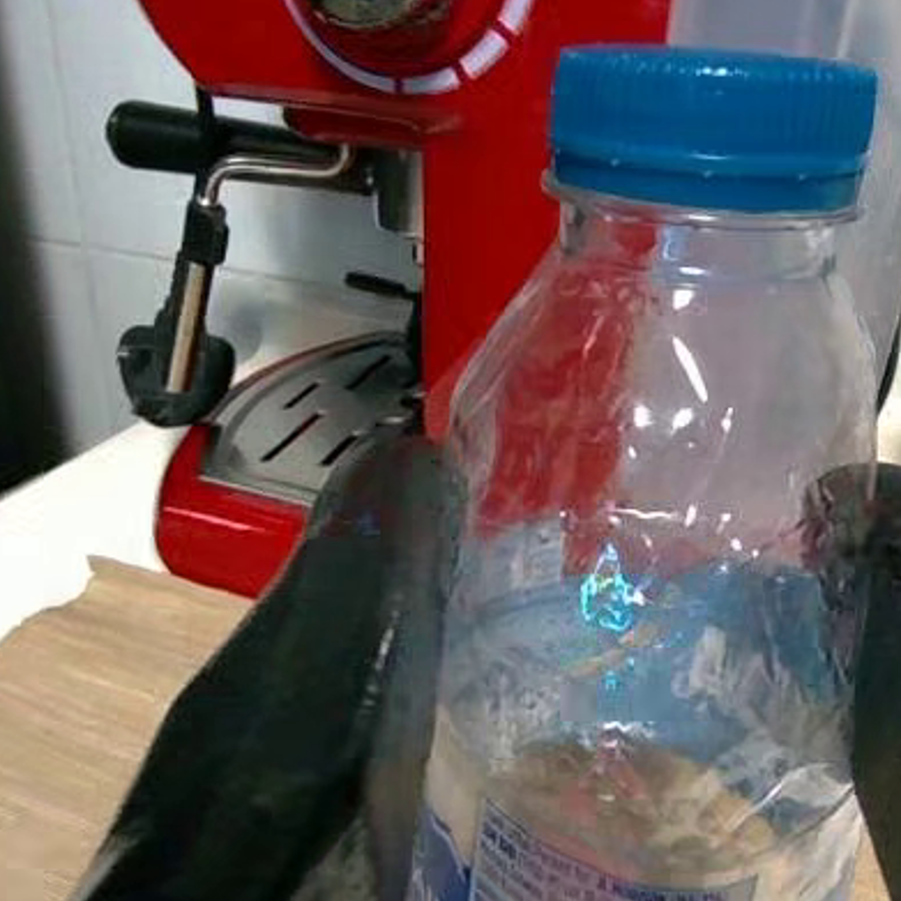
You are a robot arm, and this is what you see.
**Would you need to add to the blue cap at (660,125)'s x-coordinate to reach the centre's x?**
no

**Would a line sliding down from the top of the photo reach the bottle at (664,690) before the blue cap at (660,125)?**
no

